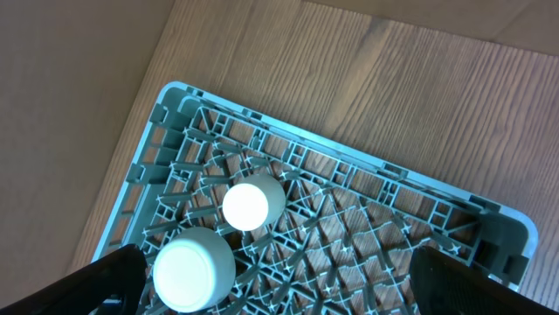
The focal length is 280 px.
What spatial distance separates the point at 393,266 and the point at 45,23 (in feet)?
1.909

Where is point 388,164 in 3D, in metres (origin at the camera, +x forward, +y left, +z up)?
(0.331, -0.130, -0.009)

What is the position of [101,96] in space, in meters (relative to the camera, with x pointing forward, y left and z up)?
(0.488, 0.304, 0.103)

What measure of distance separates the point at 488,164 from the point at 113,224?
544 millimetres

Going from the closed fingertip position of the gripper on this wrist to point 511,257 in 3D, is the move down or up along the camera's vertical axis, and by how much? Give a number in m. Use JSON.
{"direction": "down", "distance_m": 0.080}

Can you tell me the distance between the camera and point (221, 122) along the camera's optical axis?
1.603ft

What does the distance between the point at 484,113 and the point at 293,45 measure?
0.306m

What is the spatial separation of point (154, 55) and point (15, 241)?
0.389m

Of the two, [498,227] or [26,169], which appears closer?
[498,227]

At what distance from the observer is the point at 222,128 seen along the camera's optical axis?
490 mm

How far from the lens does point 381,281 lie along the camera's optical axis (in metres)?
0.404

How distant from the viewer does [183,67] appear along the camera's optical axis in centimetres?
53.4

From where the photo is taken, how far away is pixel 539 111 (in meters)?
0.378

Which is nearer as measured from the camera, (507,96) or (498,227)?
(498,227)

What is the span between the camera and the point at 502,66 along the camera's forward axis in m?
0.395

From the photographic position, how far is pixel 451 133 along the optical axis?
403mm

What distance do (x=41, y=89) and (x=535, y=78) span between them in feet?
2.263

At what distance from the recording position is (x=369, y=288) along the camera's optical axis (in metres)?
0.407

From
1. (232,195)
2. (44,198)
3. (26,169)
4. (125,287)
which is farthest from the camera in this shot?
(44,198)

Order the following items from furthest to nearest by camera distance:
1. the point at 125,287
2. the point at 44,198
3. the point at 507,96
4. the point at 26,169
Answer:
the point at 44,198 > the point at 26,169 > the point at 507,96 > the point at 125,287

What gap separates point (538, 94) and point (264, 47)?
407 mm

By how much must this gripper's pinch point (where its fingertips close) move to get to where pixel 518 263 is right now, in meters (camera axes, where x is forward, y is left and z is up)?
(0.211, -0.263, -0.082)

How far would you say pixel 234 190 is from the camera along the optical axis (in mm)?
348

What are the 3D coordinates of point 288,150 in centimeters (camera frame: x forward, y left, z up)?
(45.4, -1.8, 0.8)

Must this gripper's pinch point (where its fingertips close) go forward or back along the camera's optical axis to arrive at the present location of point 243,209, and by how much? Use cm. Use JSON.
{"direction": "forward", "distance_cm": 24.9}

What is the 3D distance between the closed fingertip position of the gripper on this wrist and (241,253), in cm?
38.2

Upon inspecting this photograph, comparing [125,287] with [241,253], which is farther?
[241,253]
